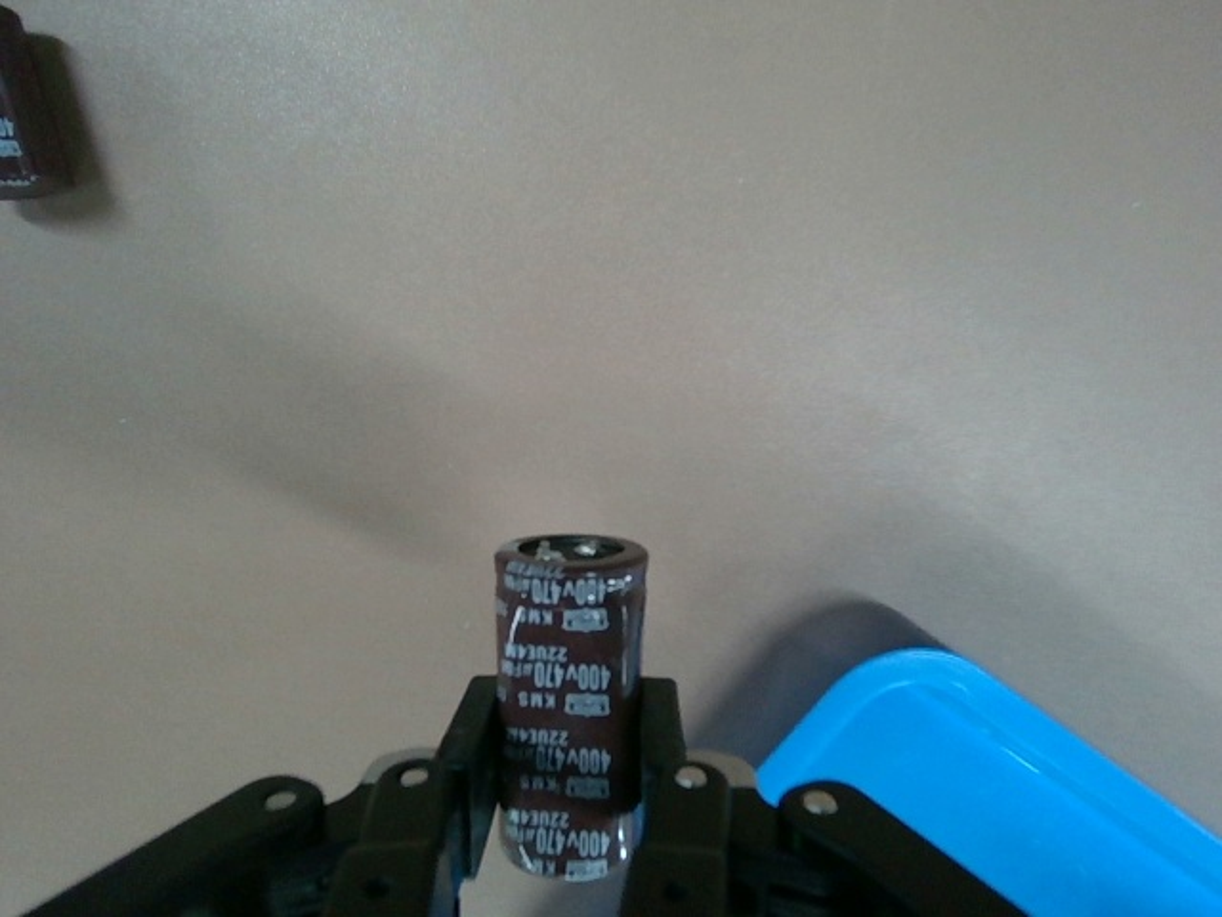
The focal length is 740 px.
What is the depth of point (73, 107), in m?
0.220
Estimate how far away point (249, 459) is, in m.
0.250
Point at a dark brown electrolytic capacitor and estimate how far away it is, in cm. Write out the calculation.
Position in the image: (569, 591)
Opposite edges: (570, 535), (570, 879)
Span in the image = 879 - 535 = 344 px
Real span: about 6.3 cm
Distance from the camera = focal length * real span / span in the image = 740 * 6.3 / 344 = 13.6 cm
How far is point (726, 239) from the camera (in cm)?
24.1
